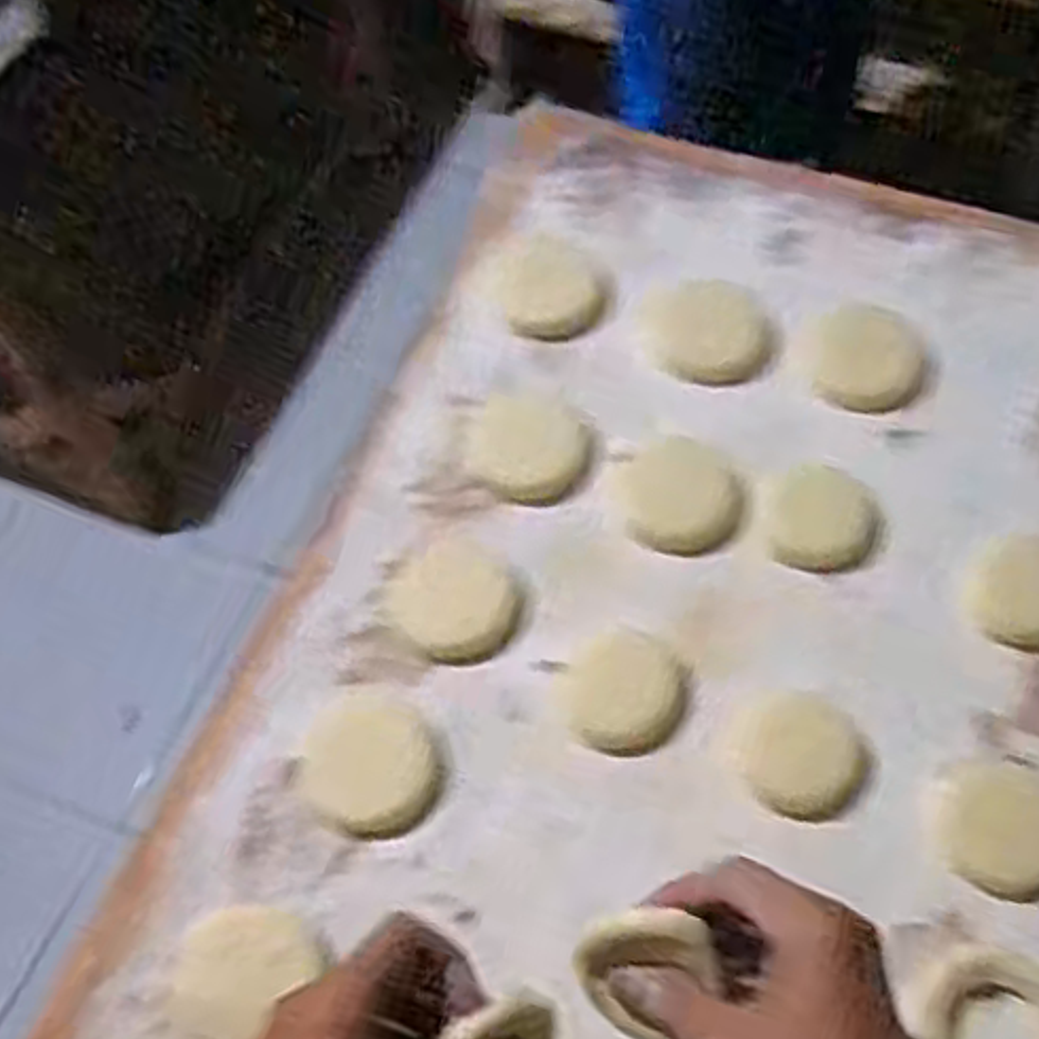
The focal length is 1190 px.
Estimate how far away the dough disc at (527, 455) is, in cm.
61.6
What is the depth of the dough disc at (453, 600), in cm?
58.2
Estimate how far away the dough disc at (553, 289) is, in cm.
66.1
